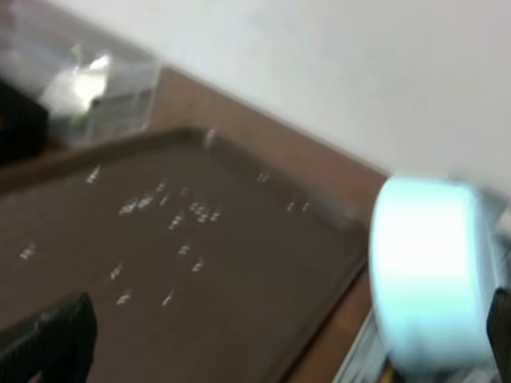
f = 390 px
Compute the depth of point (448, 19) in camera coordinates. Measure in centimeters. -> 49.8
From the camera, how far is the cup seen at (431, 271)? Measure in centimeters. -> 18.6
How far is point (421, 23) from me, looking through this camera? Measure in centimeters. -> 51.7
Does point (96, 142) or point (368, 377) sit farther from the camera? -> point (96, 142)
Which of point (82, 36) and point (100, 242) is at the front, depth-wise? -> point (100, 242)
